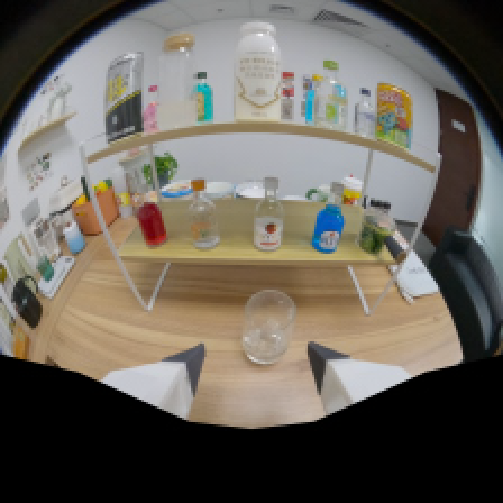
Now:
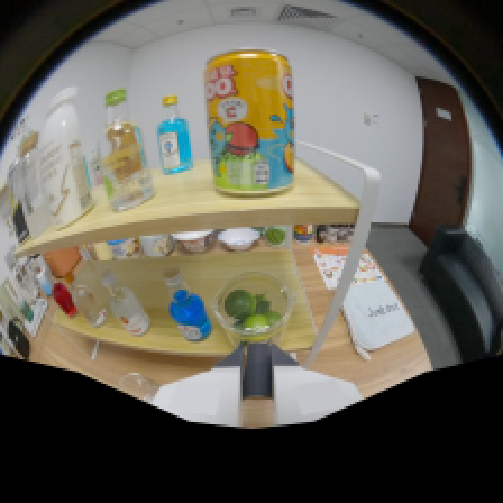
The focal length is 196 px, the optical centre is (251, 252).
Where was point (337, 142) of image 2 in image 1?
hidden
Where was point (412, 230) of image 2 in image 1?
[423, 230]
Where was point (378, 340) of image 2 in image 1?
[417, 290]
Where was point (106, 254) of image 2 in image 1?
hidden
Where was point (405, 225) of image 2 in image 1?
[417, 225]
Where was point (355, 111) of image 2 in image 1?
hidden
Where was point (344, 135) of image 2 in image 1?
hidden
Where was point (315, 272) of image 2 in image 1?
hidden
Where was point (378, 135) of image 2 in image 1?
hidden
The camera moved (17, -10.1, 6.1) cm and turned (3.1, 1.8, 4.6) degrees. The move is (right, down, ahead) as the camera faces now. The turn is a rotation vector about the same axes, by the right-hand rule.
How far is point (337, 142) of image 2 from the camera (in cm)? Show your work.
In image 1: hidden, so can't triangulate
Depth ≈ 163.6 cm
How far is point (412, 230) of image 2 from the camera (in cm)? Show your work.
In image 1: (423, 230)
Lens distortion: too large to triangulate
Depth ≈ 209.5 cm
